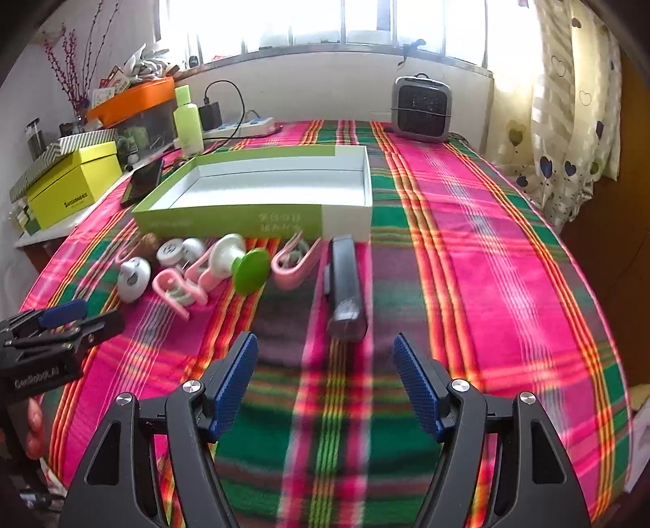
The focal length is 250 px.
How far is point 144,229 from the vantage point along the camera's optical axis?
0.701 feet

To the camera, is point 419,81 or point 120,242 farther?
point 419,81

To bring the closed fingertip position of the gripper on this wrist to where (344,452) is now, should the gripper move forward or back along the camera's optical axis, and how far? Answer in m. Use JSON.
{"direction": "back", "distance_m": 0.032}

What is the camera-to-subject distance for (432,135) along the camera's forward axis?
0.40 m

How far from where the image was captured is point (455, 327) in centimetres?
14.2

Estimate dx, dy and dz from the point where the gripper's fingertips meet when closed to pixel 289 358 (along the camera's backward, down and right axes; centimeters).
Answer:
(-0.7, 1.2, -2.0)

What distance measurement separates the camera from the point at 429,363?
8.5 cm

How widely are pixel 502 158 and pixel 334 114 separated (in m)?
0.49

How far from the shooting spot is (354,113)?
585 millimetres

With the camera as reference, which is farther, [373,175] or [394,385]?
[373,175]

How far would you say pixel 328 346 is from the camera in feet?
0.46

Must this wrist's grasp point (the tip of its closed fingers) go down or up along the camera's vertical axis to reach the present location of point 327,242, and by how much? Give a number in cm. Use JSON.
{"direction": "up", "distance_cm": 6.1}

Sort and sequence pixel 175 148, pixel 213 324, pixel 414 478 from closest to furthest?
pixel 414 478, pixel 213 324, pixel 175 148

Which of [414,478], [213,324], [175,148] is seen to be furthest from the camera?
[175,148]

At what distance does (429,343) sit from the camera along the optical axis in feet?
0.45

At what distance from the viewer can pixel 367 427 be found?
106 millimetres

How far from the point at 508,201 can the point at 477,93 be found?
507 mm

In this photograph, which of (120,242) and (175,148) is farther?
(175,148)

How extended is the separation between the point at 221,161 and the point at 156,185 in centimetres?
12.5

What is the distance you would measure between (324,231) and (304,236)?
0.02 metres

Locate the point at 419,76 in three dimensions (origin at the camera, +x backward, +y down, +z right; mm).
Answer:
(-366, -405, 200)

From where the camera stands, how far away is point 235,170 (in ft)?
1.02

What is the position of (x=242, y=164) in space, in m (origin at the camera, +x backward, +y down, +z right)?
(-0.303, -0.146, -0.108)

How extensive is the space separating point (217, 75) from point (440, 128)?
24.31 inches

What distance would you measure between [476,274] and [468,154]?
34.8cm

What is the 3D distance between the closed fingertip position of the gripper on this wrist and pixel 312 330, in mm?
21

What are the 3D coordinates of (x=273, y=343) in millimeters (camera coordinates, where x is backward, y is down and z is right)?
(-143, 42, -29)
